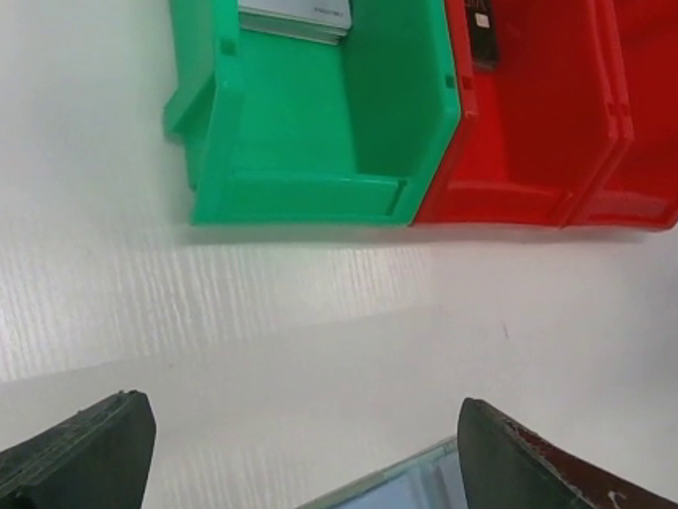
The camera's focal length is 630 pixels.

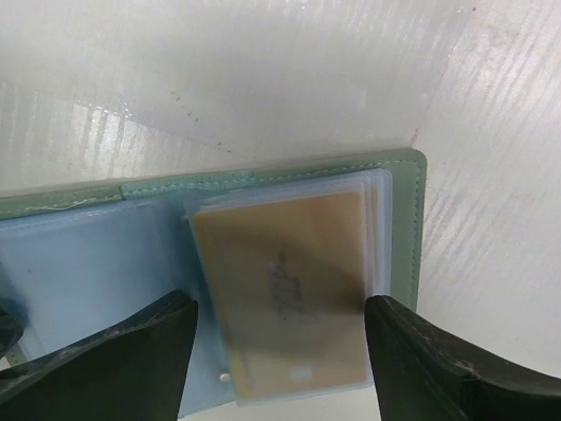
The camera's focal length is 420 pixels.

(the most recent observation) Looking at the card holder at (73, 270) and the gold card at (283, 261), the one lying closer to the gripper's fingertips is the gold card.
